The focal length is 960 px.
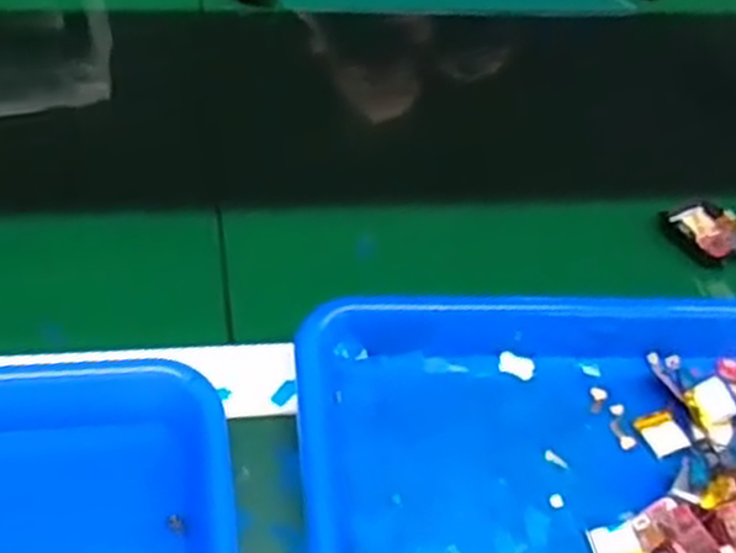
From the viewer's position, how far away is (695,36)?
173.2 cm

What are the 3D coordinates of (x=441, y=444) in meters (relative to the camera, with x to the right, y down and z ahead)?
(0.033, 0.076, 0.443)

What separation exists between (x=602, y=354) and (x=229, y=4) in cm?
37.0

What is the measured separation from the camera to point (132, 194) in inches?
42.12

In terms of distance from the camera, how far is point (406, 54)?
3.133 feet

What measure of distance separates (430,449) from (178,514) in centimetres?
11.5

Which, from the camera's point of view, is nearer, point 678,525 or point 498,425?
point 678,525

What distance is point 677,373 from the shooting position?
479mm

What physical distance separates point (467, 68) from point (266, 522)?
676 millimetres

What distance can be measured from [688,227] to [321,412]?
26.1cm

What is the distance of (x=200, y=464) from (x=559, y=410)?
0.173 m

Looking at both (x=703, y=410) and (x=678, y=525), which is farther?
(x=703, y=410)

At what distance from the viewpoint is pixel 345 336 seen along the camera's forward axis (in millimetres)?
469

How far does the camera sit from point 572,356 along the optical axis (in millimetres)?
484

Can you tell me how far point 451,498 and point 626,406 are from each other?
10.3cm

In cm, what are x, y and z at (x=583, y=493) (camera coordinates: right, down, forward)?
(9.5, 9.5, 43.6)

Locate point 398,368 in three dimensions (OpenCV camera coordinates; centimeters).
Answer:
(1.5, 4.4, 46.7)

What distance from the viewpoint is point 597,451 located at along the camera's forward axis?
0.454 meters

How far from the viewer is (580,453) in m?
0.451

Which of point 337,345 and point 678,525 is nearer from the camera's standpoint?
point 678,525

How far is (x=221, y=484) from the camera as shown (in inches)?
15.50
